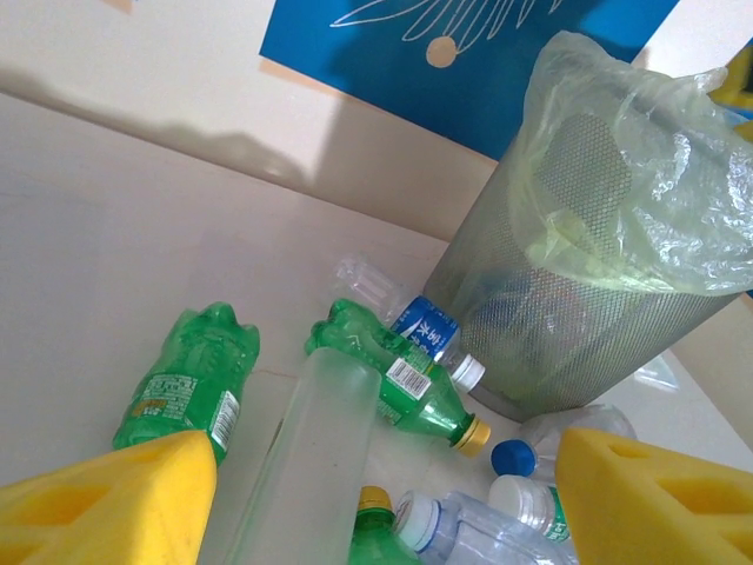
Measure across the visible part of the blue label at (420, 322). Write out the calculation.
Physical span: about 4.6 cm
Opposite edges: (404, 310), (448, 342)
Span in the image = sqrt((448 - 404)^2 + (342 - 310)^2) = 54 px
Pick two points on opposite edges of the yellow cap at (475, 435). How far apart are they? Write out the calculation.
Physical span: about 2.9 cm
Opposite edges: (463, 453), (485, 423)
Span in the image = sqrt((485 - 463)^2 + (453 - 423)^2) = 37 px
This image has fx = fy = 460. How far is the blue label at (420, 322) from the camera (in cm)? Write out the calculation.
Distance = focal length * physical span / span in the image = 460 * 4.6 / 54 = 39.2 cm
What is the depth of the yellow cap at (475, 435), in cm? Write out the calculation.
Distance = focal length * physical span / span in the image = 460 * 2.9 / 37 = 36.1 cm
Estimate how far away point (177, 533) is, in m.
0.08
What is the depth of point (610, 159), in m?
0.29
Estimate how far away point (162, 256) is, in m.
0.40
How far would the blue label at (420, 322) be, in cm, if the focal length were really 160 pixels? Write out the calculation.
Distance = focal length * physical span / span in the image = 160 * 4.6 / 54 = 13.6 cm
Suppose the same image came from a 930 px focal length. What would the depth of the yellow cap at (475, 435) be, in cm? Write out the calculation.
Distance = focal length * physical span / span in the image = 930 * 2.9 / 37 = 72.9 cm
